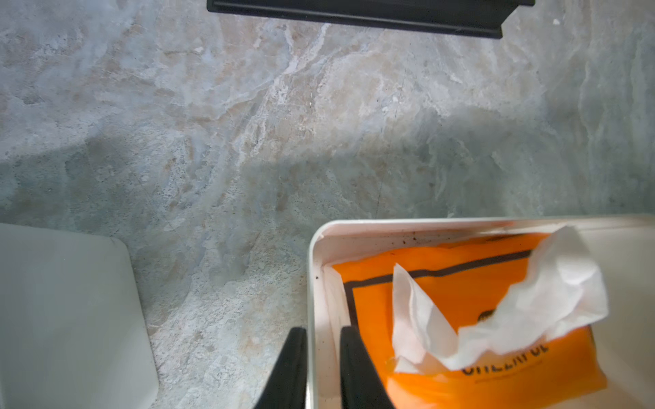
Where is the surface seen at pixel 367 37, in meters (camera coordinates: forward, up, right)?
(0.235, 0.165, 0.045)

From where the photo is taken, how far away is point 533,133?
0.799 ft

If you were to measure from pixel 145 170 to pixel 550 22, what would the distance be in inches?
17.91

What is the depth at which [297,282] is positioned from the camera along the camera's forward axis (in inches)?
7.64

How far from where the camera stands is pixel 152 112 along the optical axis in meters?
0.199

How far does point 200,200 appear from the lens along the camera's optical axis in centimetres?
19.3

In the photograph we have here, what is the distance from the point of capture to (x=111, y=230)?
0.594ft

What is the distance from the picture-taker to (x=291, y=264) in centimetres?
19.5

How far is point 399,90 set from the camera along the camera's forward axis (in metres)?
0.231

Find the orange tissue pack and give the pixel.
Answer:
(461, 283)

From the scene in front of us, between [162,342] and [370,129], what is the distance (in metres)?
0.241

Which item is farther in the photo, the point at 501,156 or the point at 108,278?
the point at 501,156

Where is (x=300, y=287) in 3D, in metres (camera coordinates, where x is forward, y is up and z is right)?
(0.194, -0.063, -0.019)

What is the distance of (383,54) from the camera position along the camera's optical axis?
0.771ft

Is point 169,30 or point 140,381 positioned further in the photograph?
point 169,30

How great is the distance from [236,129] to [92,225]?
0.132 m

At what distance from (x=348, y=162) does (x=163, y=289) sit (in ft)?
0.596

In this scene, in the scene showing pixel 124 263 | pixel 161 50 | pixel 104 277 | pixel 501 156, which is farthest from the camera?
pixel 501 156
